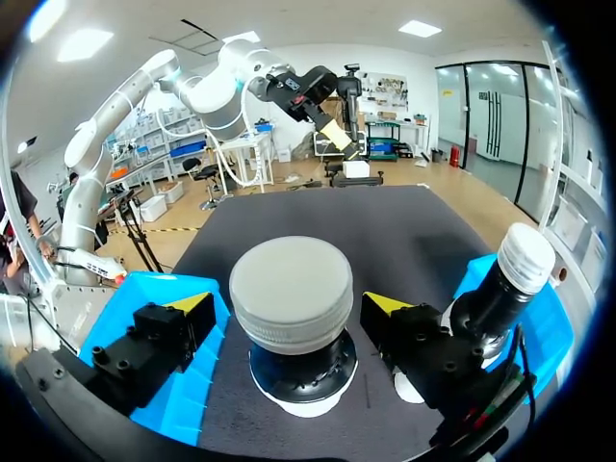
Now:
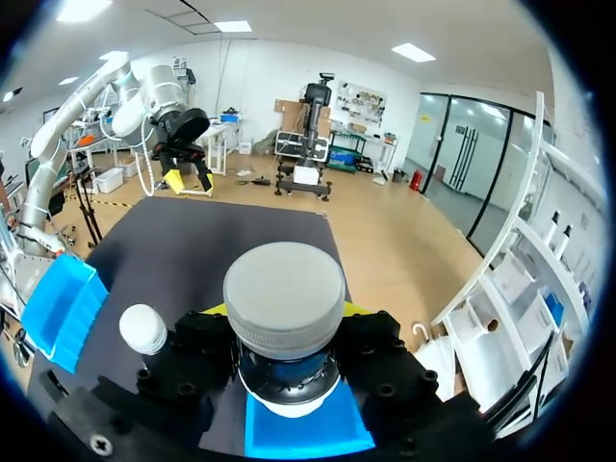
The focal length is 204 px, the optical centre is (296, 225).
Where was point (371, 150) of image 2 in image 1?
[406, 135]
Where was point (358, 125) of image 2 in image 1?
[387, 113]
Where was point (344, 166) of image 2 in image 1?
[384, 156]
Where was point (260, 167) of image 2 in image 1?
[306, 171]
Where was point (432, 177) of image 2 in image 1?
[468, 150]
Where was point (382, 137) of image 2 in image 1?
[412, 119]
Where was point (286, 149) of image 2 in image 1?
[328, 148]
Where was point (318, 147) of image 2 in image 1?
[359, 140]
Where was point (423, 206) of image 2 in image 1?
[466, 181]
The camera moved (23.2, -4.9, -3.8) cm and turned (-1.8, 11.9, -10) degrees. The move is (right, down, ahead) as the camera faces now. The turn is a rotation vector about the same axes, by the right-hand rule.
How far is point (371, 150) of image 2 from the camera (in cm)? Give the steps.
Match in image 1: (406, 135)
Lens distortion: too large to triangulate
Depth ~ 404.2 cm
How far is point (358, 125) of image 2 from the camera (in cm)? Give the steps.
Match in image 1: (387, 113)
Lens distortion: too large to triangulate
Depth ~ 375.7 cm
